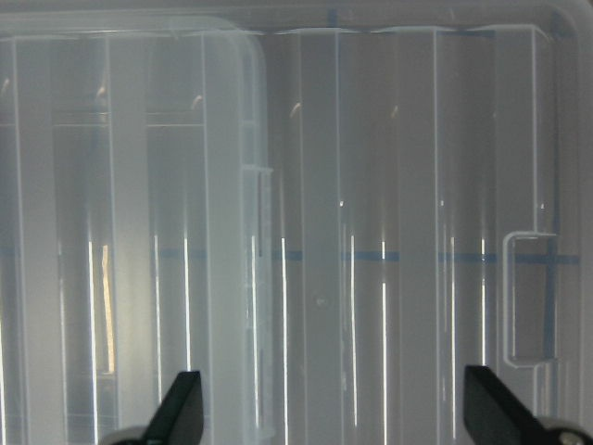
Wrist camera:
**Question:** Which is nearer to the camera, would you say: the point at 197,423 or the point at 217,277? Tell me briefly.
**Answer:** Should be the point at 197,423.

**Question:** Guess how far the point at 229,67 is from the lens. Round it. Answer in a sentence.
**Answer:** The point at 229,67 sits about 29cm away.

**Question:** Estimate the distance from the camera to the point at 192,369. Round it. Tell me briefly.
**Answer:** Depth: 29cm.

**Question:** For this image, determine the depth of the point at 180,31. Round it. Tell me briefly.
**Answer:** 29cm or so.

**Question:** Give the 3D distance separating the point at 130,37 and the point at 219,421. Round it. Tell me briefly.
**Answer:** Roughly 27cm.

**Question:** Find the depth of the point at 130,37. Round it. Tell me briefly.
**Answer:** Looks like 29cm.

